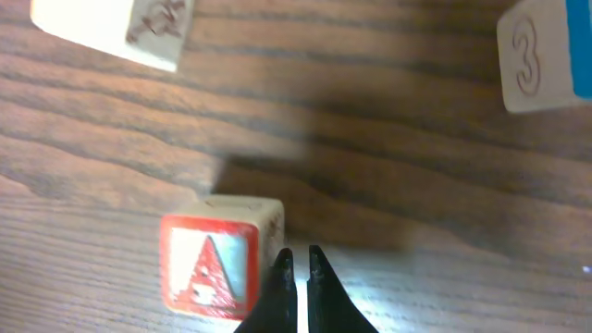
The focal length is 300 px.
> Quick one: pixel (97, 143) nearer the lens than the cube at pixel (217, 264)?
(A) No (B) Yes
(A)
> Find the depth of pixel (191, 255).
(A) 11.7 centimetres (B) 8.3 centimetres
(B)
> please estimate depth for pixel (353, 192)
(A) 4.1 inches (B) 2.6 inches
(A)
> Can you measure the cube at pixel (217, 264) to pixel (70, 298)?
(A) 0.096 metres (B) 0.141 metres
(A)
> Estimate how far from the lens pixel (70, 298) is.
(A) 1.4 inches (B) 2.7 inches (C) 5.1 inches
(C)
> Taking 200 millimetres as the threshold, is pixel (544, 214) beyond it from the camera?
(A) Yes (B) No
(B)
